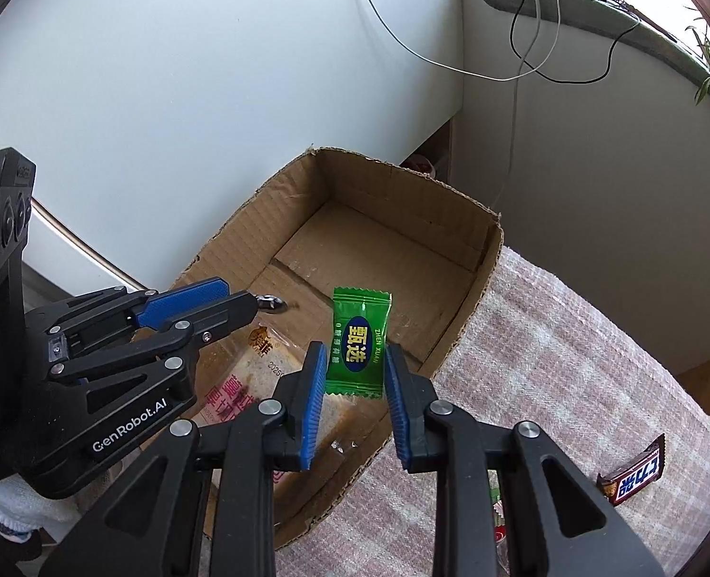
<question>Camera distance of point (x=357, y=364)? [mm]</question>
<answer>118 mm</answer>
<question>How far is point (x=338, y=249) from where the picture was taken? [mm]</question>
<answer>240 mm</answer>
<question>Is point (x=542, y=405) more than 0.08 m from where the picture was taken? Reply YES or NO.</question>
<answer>YES</answer>
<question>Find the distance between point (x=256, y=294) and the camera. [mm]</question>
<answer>241 mm</answer>
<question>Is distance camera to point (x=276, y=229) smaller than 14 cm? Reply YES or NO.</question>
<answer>NO</answer>
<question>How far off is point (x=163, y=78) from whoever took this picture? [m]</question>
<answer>0.138 m</answer>
